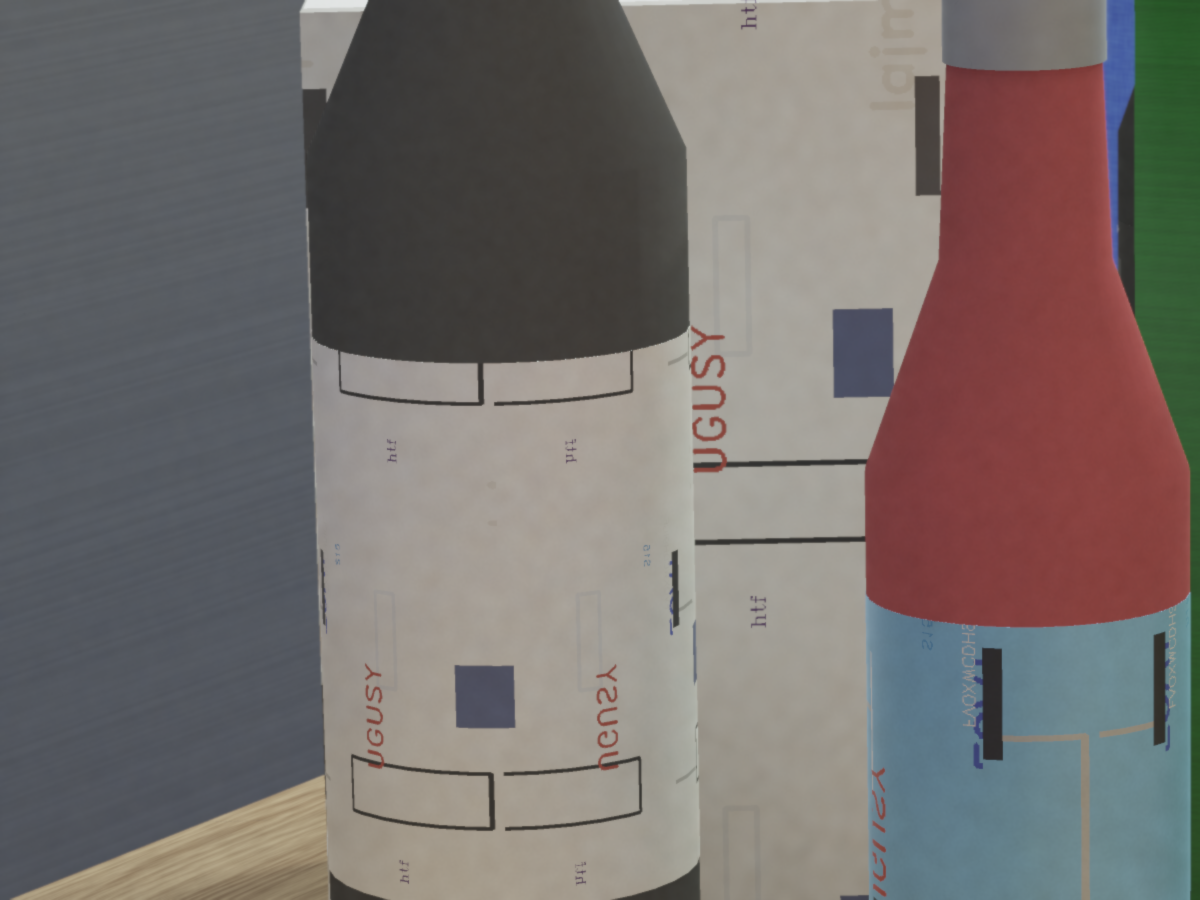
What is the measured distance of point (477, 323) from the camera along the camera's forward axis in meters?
1.054

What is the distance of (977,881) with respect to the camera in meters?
0.992

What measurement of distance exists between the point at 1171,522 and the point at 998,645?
0.131ft

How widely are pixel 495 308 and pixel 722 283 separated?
0.427ft

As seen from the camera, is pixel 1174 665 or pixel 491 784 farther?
pixel 491 784

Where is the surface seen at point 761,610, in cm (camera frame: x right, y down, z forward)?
(3.5, 3.5, 118.9)

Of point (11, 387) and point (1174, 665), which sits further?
point (11, 387)

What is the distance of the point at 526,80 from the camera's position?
1053mm

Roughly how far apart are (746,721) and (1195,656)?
10.1cm

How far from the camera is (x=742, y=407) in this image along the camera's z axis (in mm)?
1180

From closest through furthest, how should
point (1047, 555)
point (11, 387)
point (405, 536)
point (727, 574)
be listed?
1. point (1047, 555)
2. point (405, 536)
3. point (727, 574)
4. point (11, 387)

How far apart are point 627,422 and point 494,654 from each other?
0.172ft

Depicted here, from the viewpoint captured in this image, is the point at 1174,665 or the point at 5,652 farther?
the point at 5,652

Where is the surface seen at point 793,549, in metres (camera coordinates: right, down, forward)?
(0.042, 0.022, 1.186)

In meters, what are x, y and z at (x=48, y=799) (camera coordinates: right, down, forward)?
(-0.163, 0.103, 1.605)

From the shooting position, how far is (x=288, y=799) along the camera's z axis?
1317mm

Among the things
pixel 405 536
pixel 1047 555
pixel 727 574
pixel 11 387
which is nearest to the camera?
pixel 1047 555

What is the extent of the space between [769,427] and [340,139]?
0.508 feet

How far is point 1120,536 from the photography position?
981mm

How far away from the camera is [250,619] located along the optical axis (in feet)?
5.524

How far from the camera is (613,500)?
106.8 cm

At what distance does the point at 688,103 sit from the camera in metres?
1.166

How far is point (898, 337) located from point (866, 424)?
0.80 inches
